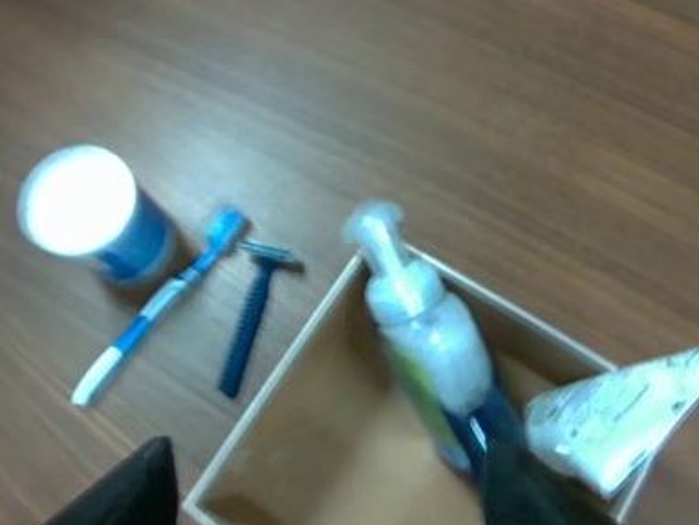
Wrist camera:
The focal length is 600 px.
If tape were laid horizontally from the left edge of the picture, which would it reach only using more tape, the small white tube at pixel <601, 423> or the blue toothbrush at pixel <227, 229>? the small white tube
Shove the blue toothbrush at pixel <227, 229> toward the small white tube at pixel <601, 423>: does it go right or left in this picture? right
